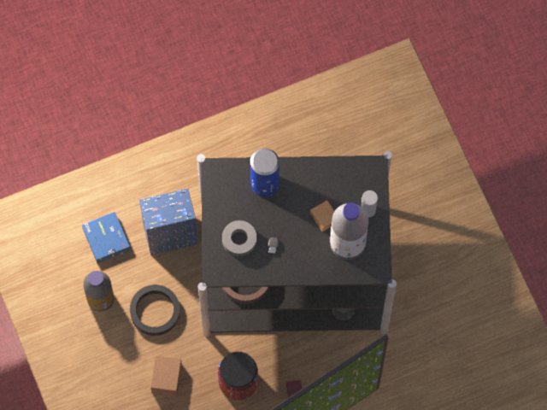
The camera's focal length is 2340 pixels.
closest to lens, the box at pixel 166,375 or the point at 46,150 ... the box at pixel 166,375
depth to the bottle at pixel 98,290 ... 4.60 m
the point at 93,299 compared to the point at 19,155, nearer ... the point at 93,299
